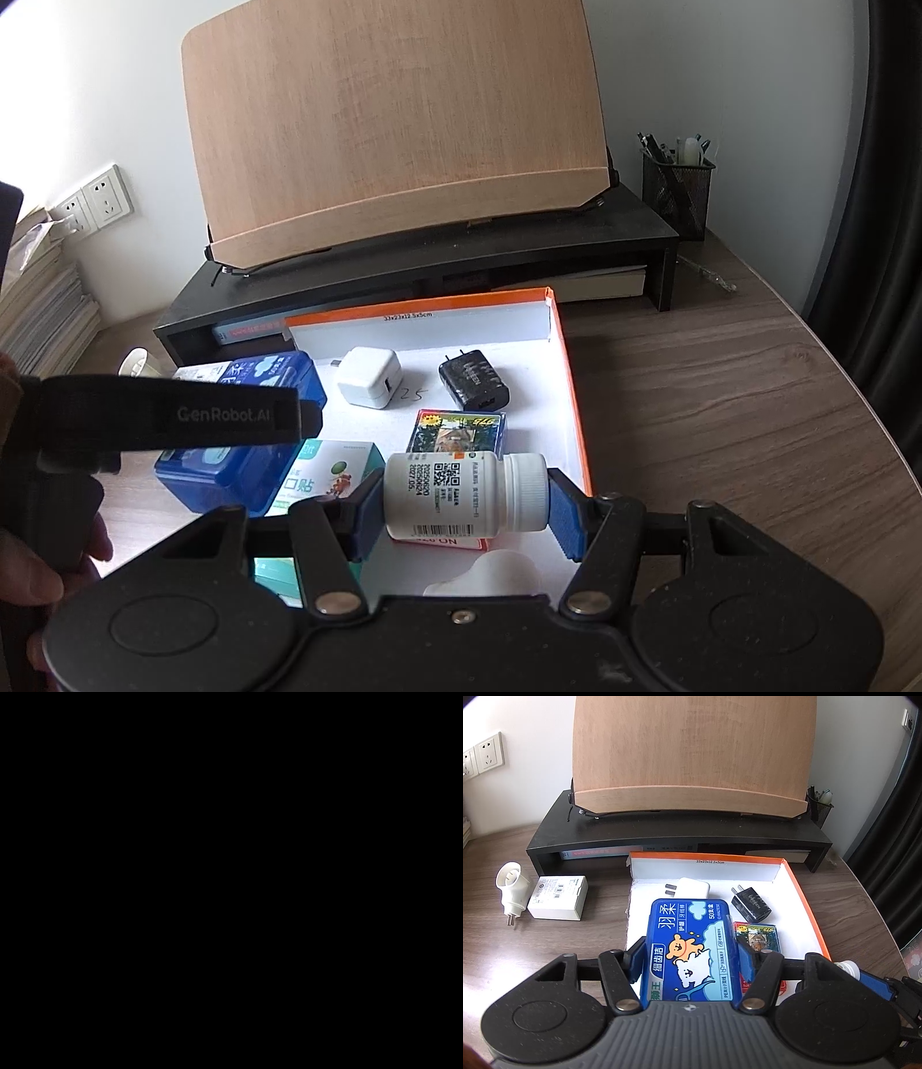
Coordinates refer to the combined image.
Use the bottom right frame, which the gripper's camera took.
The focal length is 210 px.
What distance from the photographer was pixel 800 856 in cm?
36.5

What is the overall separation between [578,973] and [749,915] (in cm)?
22.3

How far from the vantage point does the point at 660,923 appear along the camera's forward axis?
136 mm

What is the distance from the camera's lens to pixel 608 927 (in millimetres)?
248

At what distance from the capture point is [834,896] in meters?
0.34

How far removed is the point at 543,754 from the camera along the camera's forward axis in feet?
0.92

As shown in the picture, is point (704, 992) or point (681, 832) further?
point (681, 832)

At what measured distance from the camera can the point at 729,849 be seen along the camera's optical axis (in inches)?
12.37

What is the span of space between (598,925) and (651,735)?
261 millimetres

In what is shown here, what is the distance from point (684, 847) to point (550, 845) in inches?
7.12

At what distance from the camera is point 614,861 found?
323 millimetres

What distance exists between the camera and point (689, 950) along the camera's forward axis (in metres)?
0.12

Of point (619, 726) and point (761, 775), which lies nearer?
point (619, 726)

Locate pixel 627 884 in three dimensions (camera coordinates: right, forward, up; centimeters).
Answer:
(-9.2, 29.7, 1.1)

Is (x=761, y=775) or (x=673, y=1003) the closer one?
(x=673, y=1003)

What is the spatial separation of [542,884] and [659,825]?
0.18 meters

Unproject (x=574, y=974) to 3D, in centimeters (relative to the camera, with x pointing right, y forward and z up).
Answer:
(-4.8, 7.3, -3.4)

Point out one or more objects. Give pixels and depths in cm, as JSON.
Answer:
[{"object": "blue floss-pick box", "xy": [689, 942], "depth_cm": 12.7}, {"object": "orange-rimmed white tray", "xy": [804, 903], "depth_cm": 25.1}, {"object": "card pack", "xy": [761, 937], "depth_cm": 24.1}, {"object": "black monitor riser", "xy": [678, 830], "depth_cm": 26.8}, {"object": "white box", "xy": [558, 901], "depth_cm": 23.1}, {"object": "white charger", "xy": [692, 887], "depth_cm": 26.5}]
